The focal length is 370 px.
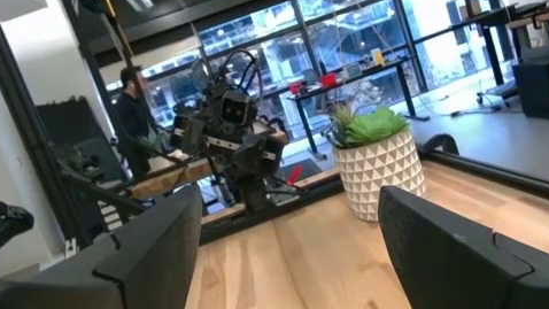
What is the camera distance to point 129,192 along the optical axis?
1876 mm

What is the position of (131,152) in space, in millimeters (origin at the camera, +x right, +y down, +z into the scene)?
(-875, -15, 2260)

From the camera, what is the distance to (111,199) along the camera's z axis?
2.494 feet

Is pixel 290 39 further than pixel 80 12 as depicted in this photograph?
Yes

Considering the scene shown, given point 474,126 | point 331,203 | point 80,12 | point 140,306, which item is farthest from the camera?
point 474,126

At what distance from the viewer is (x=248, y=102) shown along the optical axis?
61.6 cm

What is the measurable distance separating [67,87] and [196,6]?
1.605 meters

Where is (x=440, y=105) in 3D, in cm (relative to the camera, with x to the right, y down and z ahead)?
(199.1, -59.6, 451.5)

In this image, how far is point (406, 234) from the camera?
9.4cm

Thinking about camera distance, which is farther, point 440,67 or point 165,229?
point 440,67

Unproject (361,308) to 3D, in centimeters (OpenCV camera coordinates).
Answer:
(9.6, 17.0, 42.2)

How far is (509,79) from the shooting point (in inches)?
156.36

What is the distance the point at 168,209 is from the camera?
0.087 m

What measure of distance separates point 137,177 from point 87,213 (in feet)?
4.455

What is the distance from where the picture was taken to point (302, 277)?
0.523m

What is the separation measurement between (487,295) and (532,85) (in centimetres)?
383.5

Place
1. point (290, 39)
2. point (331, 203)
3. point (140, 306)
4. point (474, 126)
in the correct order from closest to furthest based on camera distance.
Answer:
point (140, 306), point (331, 203), point (474, 126), point (290, 39)

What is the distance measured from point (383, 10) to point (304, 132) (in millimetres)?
1690

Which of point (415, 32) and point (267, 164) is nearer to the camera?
point (267, 164)

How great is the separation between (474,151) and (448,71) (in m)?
1.867

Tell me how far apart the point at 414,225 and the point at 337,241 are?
1.695 ft

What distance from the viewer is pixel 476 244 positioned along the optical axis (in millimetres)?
73

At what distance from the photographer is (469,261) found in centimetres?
7.2
